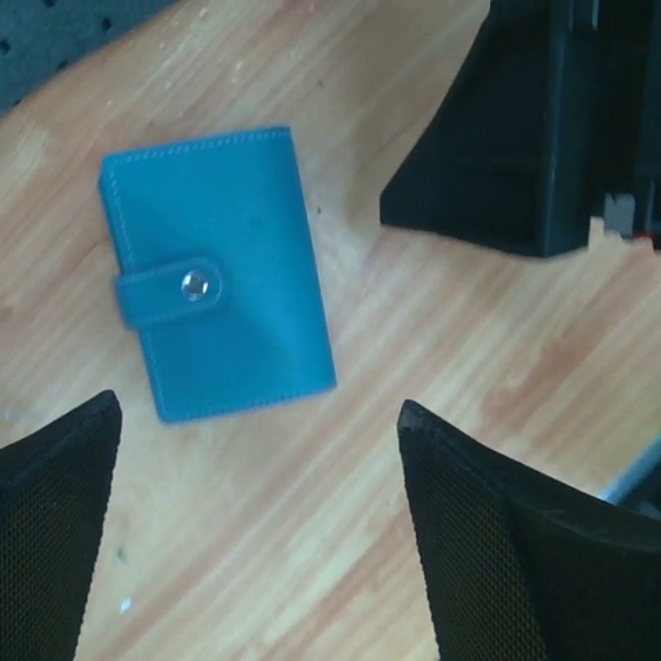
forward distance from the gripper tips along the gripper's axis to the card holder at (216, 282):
0.076 meters
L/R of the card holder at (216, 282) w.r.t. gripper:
left
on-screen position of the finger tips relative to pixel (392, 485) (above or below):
above
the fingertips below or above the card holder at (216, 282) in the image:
below
